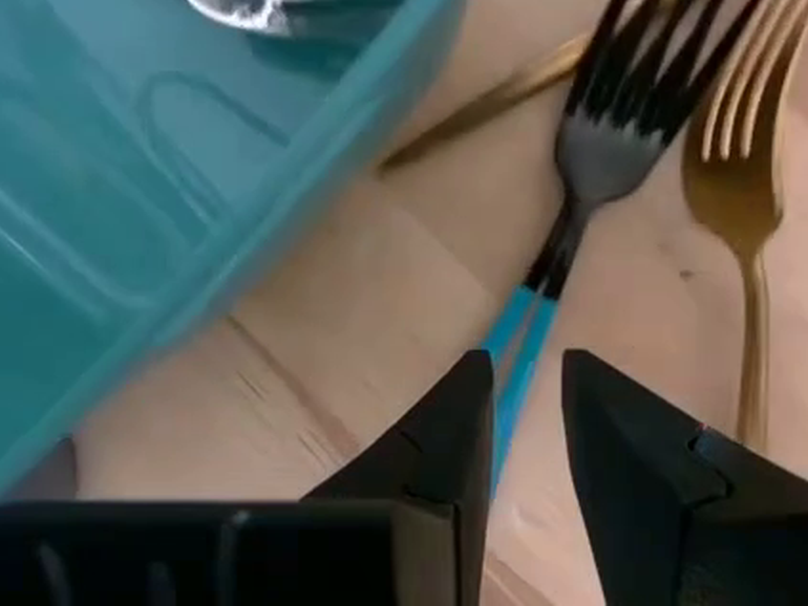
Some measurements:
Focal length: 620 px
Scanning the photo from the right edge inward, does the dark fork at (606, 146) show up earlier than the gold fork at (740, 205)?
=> no
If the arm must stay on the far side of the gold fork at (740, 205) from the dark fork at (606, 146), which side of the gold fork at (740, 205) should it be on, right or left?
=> right
